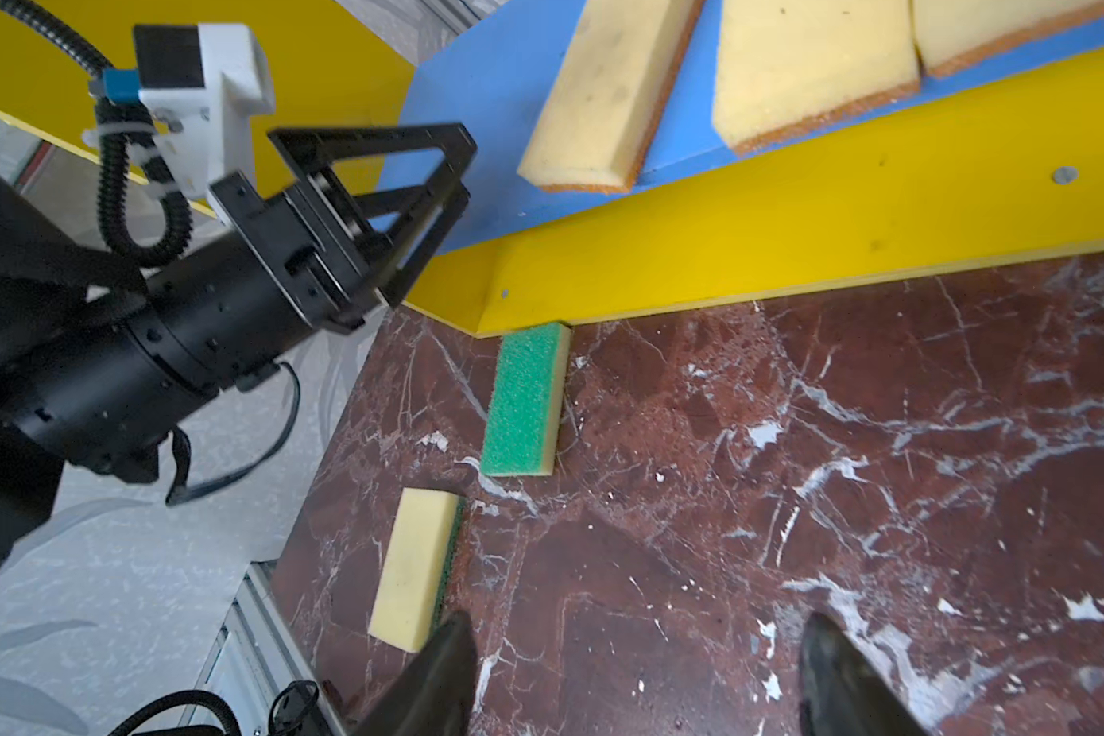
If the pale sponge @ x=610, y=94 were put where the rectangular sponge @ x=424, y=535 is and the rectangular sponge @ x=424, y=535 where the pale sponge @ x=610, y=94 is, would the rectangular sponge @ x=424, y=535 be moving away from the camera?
No.
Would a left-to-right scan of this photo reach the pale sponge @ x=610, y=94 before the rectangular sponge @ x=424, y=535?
No.
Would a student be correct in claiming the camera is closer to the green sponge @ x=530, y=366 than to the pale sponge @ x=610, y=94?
No.
